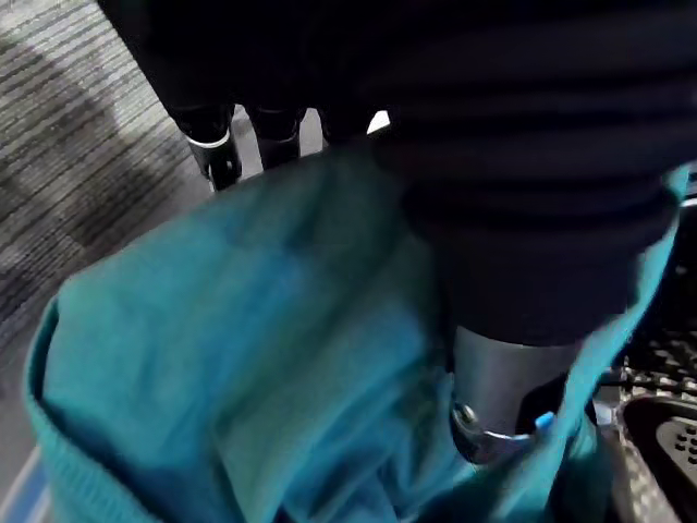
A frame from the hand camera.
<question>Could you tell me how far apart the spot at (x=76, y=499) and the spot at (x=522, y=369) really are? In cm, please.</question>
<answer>About 11.1cm</answer>
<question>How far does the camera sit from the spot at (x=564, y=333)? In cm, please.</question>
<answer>About 6.7cm</answer>
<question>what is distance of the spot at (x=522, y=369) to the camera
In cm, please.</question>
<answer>About 7.3cm</answer>
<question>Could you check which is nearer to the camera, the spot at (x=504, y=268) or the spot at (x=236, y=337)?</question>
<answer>The spot at (x=504, y=268)</answer>
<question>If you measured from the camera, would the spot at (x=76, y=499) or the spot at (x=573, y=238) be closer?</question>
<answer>The spot at (x=573, y=238)</answer>
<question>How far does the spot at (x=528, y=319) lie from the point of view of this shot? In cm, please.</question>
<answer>About 6.6cm</answer>
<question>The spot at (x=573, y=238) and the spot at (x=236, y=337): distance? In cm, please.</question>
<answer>About 8.0cm</answer>
